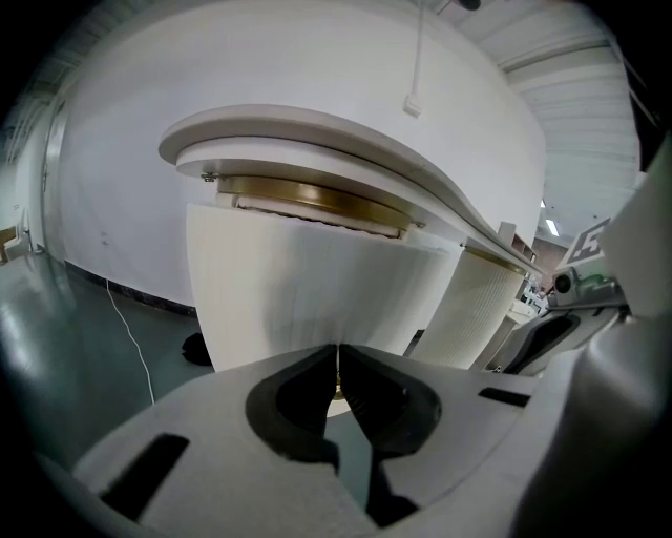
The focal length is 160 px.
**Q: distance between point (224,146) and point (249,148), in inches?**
1.1 inches

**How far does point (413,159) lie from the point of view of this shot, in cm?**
8.9 centimeters

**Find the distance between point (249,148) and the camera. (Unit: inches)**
4.2 inches

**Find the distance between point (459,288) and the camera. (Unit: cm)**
55.7 centimeters

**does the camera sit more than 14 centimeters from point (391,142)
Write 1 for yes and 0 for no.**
0

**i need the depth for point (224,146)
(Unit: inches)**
4.1 inches

